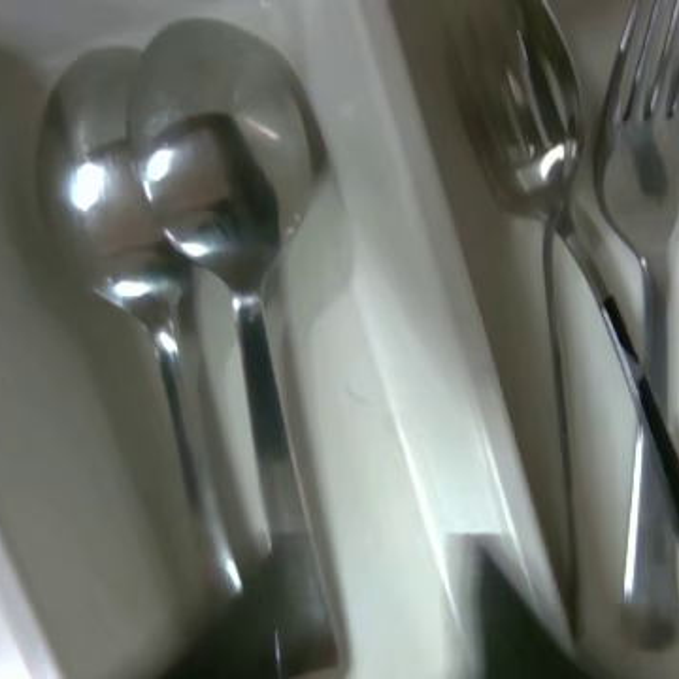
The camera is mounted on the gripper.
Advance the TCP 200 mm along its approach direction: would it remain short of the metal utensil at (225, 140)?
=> no
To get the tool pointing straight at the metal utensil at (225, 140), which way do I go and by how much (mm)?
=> left 36 mm, then up 53 mm
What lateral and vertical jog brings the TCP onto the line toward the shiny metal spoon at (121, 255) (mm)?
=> left 60 mm, then up 28 mm
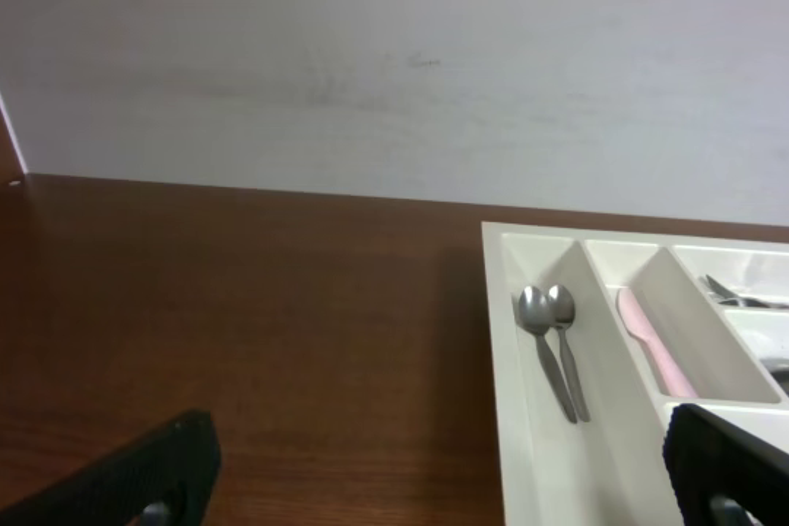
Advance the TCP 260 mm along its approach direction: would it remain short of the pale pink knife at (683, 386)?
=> no
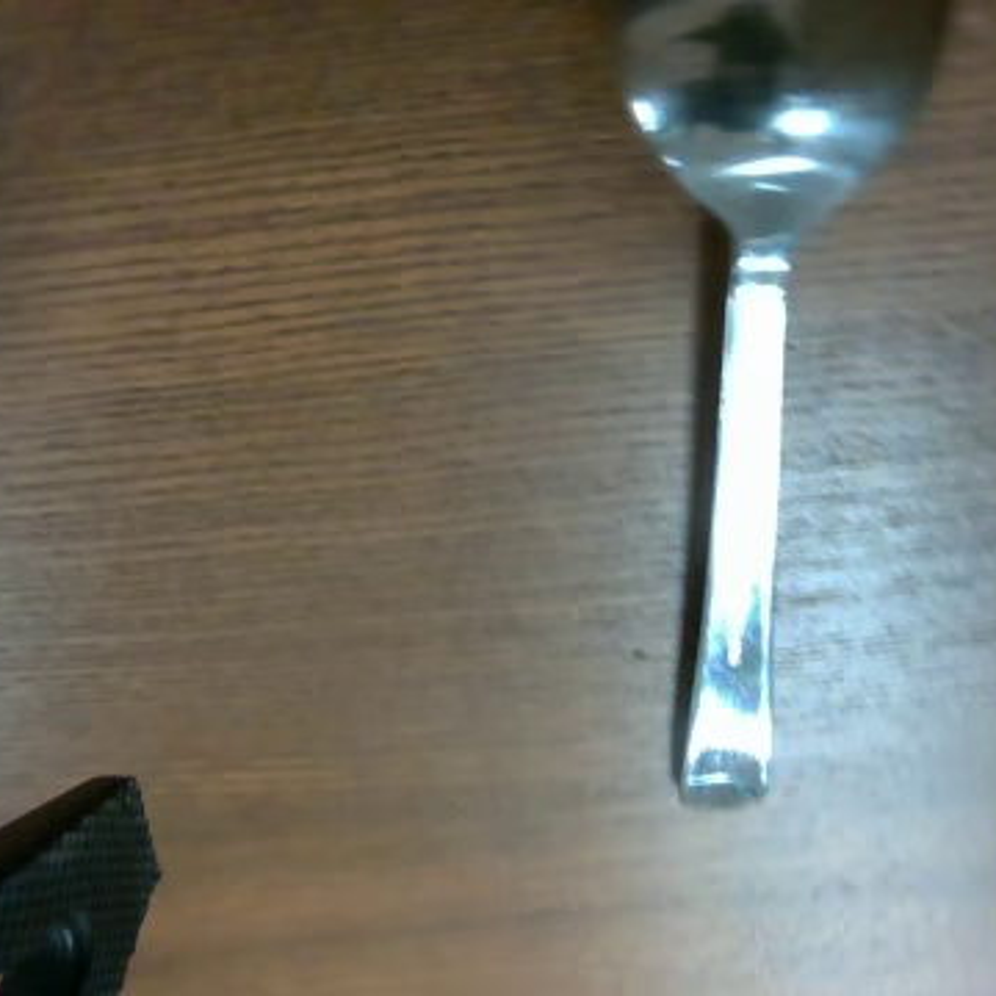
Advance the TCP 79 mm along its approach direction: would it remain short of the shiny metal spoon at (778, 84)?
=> no
